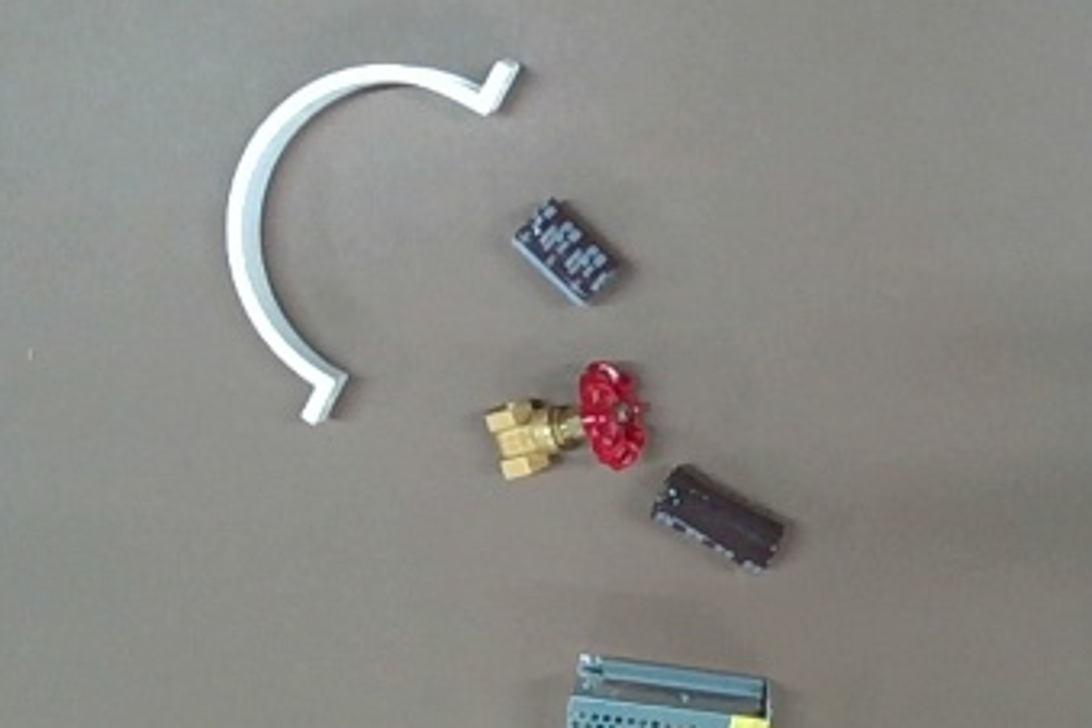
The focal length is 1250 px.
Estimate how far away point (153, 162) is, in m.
0.614
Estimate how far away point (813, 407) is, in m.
0.621
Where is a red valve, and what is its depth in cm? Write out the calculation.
Location: (610, 410)
Edges: (607, 360), (620, 469)
Size in pixels = sqrt((620 - 607)^2 + (469 - 360)^2) = 110 px
True size ≈ 5.2 cm
Distance = focal length * true size / size in pixels = 1250 * 5.2 / 110 = 59.1 cm
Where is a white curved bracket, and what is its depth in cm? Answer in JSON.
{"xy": [252, 178], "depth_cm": 59.5}
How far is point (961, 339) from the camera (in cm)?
61.2
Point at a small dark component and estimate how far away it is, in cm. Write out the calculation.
Location: (694, 507)
Edges: (665, 489), (775, 550)
Size in pixels = sqrt((775 - 665)^2 + (550 - 489)^2) = 126 px
True size ≈ 6.1 cm
Distance = focal length * true size / size in pixels = 1250 * 6.1 / 126 = 60.5 cm
